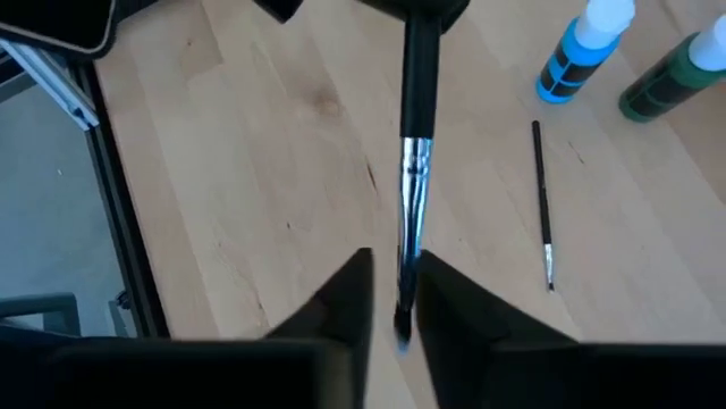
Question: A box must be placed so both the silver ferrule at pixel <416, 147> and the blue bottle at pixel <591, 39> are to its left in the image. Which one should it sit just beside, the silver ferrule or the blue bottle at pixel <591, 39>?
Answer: the blue bottle

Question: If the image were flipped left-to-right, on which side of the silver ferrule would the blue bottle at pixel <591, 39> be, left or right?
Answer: left

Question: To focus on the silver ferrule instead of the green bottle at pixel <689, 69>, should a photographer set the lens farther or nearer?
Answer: nearer

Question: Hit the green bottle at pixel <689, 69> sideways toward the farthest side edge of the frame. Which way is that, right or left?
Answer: left

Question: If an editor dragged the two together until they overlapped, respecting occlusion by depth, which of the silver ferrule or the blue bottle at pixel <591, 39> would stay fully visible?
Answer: the silver ferrule

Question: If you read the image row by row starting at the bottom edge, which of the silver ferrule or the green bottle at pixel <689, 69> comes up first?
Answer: the silver ferrule

